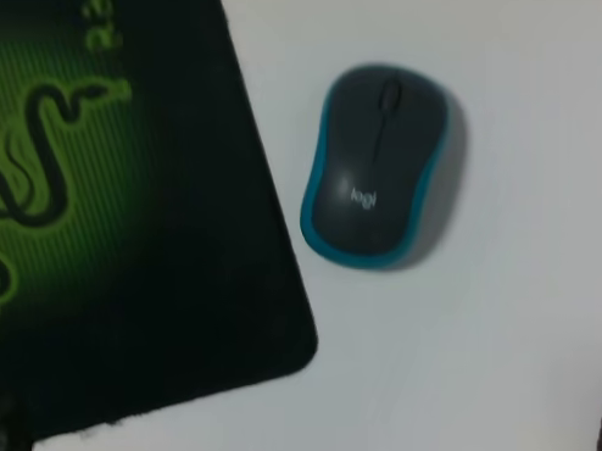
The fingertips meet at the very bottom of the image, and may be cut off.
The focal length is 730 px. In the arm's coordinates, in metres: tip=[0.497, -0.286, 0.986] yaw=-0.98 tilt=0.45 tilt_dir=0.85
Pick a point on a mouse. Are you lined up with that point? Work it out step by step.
Mouse: pixel (386, 115)
Spot straight below the gripper: (352, 346)
Gap right in the picture ≈ 0.017 m
Gap up in the picture ≈ 0.104 m
Picture right, in the arm's axes = (cos(yaw), sin(yaw)) = (cos(-0.98), sin(-0.98)) = (0.557, -0.830)
Picture up, in the arm's axes = (-sin(yaw), cos(yaw)) = (0.830, 0.557)
Move = gap right × picture right + gap up × picture up = 0.017 × (0.557, -0.830) + 0.104 × (0.830, 0.557) = (0.096, 0.044) m
New position = tip + move = (0.497, -0.286) + (0.096, 0.044) = (0.593, -0.242) m
Length of the move = √(0.096² + 0.044²) = 0.106 m
Lined up (within 0.02 m)? 0.106 ≥ 0.02, so no
